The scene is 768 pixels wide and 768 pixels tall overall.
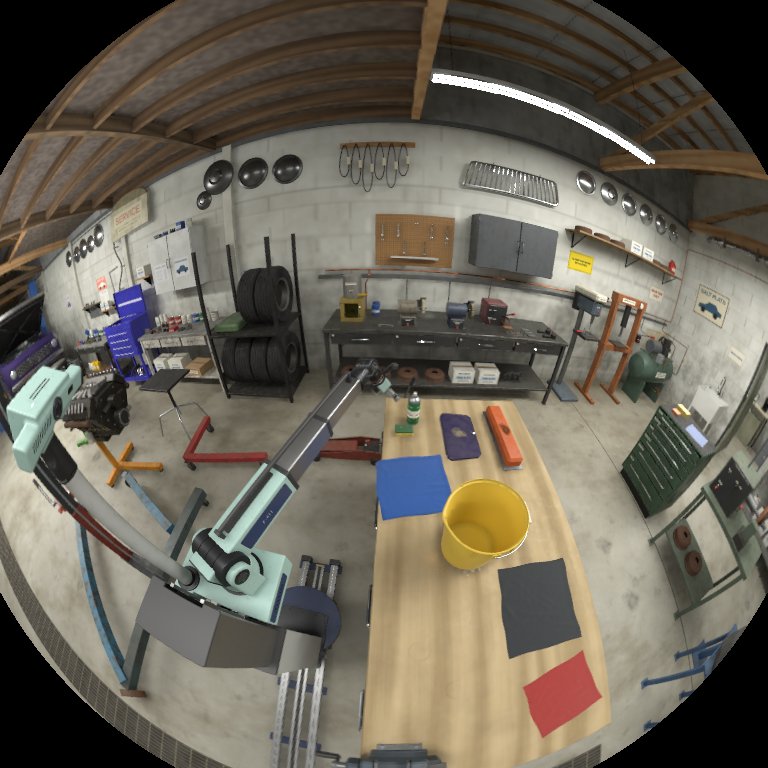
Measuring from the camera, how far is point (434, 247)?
8.910 ft

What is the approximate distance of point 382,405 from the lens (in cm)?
303.1

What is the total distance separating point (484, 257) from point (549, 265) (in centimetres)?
83.9

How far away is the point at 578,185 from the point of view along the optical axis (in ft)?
6.556

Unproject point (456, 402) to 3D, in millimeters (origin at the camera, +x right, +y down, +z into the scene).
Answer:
(453, 116, 1602)

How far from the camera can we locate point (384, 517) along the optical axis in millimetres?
951

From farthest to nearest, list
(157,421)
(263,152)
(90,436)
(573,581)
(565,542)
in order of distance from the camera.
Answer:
(157,421) → (263,152) → (90,436) → (565,542) → (573,581)

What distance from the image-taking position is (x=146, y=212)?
2.158 m

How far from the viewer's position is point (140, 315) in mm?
2804

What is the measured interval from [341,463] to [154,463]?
6.742 feet

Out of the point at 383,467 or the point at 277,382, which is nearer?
the point at 383,467

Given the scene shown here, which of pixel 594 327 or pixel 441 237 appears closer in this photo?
pixel 441 237

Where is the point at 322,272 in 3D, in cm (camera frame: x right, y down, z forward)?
(-74.9, -135.8, 295.3)

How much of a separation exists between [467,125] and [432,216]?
1283 millimetres

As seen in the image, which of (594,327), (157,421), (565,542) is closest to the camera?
(565,542)

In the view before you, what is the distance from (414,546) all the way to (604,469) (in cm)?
259.4

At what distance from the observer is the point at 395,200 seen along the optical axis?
2.450 meters

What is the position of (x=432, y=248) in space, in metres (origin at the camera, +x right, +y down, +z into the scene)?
(0.559, -1.561, 2.724)

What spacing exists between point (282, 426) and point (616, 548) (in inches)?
138.63

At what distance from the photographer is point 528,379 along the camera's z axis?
10.237 ft

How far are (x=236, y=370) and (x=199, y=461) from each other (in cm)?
128.5

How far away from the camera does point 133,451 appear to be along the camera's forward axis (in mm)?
2095
